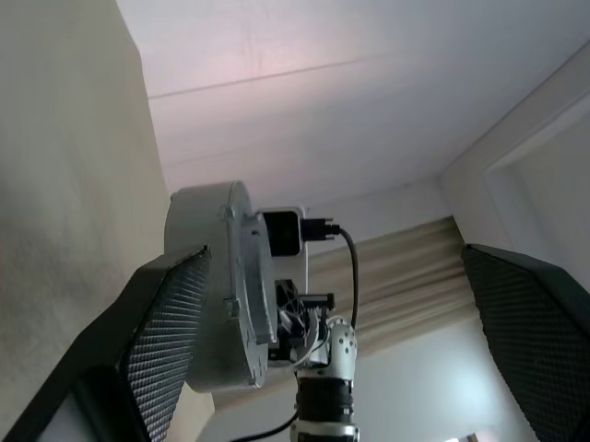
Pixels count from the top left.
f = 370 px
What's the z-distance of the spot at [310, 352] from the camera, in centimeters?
about 28.4 cm
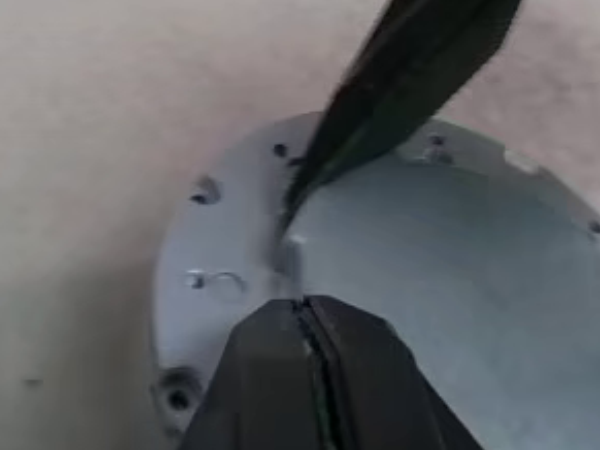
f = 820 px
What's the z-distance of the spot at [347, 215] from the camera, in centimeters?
about 13.2 cm
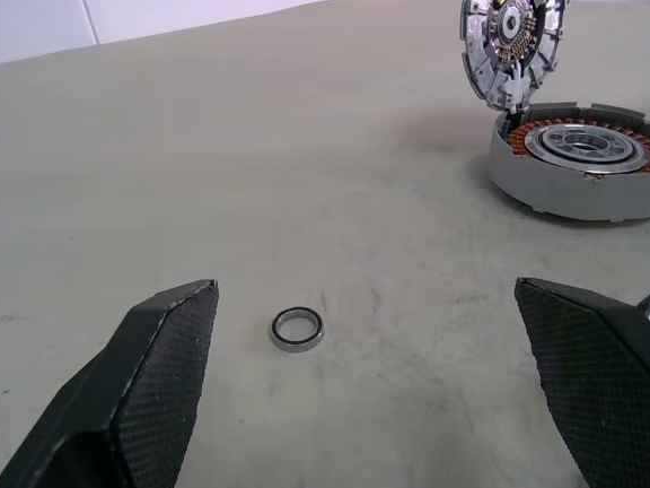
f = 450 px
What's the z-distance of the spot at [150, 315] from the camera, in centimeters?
about 7.3 cm
